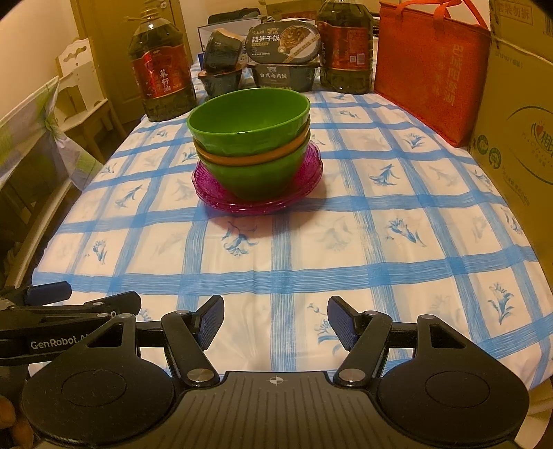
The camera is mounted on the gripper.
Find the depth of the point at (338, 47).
Roughly 52.4 centimeters.

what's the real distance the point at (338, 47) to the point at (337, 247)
Roughly 56.3 centimeters.

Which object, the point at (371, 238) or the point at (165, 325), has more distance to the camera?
The point at (371, 238).

